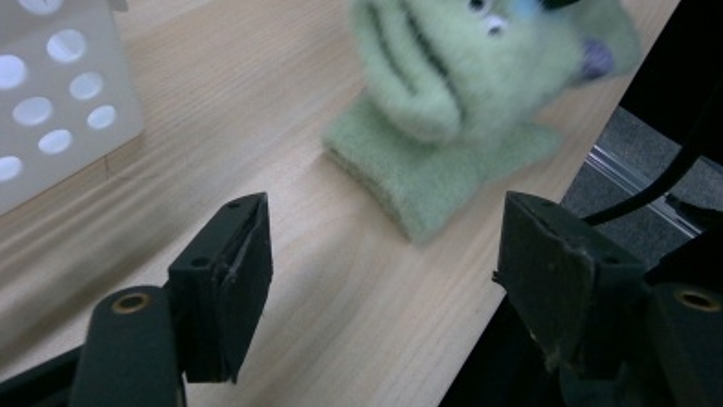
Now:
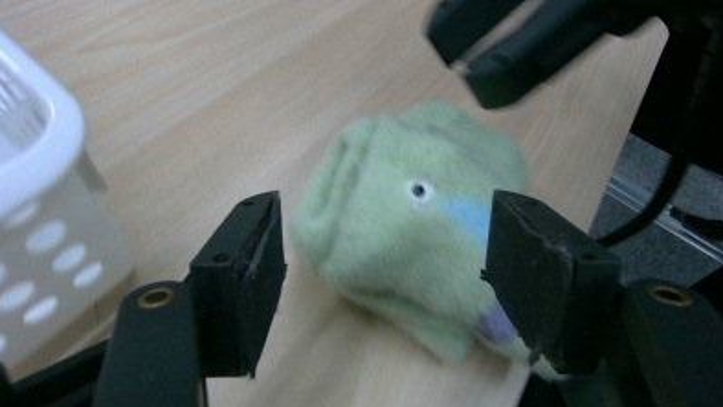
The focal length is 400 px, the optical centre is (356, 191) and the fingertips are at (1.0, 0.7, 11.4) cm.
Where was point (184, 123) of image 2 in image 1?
[197, 12]
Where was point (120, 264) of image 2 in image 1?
[132, 121]
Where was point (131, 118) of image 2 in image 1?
[145, 0]
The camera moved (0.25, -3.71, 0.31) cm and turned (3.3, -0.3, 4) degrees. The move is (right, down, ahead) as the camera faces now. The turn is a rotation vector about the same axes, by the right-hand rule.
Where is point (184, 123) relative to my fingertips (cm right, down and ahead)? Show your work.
Same point in image 1: (197, 12)
Lens distortion: small
Without the rotation = (197, 12) rotated by (-3.3, 0.3, -4) degrees = (192, 50)
Shift in y = 50 - 123 = -73 px
Pixels from centre = 50 - 191 = -141 px
Depth = (focal length · move down - pixels from centre · move ahead) / shift = (400 · (-3.71) - (-141) · 0.31) / (-73) = (-1484 - (-43.71)) / (-73) = -1440.29 / (-73) = 19.7 cm
Right of the camera = (x - centre x) · depth / focal length = (184 - 356) · 19.7 / 400 = -8.5 cm
Down from the camera = (y - centre y) · depth / focal length = (123 - 191) · 19.7 / 400 = -3.3 cm
Offset = (right, down, depth) - fingertips = (-8.5, -3.3, 19.7) - (1.0, 0.7, 11.4) = (-9.5, -4.0, 8.3) cm
If I closed now, would that point be between the fingertips? no
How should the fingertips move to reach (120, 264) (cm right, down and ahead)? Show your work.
Same point in image 1: (132, 121)
Lens distortion: small
Without the rotation = (132, 121) rotated by (-3.3, 0.3, -4) degrees = (133, 160)
Shift in y = 160 - 264 = -104 px
Pixels from centre = 160 - 191 = -31 px
Depth = (focal length · move down - pixels from centre · move ahead) / shift = (400 · (-3.71) - (-31) · 0.31) / (-104) = (-1484 - (-9.61)) / (-104) = -1474.39 / (-104) = 14.2 cm
Right of the camera = (x - centre x) · depth / focal length = (120 - 356) · 14.2 / 400 = -8.4 cm
Down from the camera = (y - centre y) · depth / focal length = (264 - 191) · 14.2 / 400 = 2.6 cm
Offset = (right, down, depth) - fingertips = (-8.4, 2.6, 14.2) - (1.0, 0.7, 11.4) = (-9.4, 1.9, 2.8) cm
If I closed now, would that point be between the fingertips? no
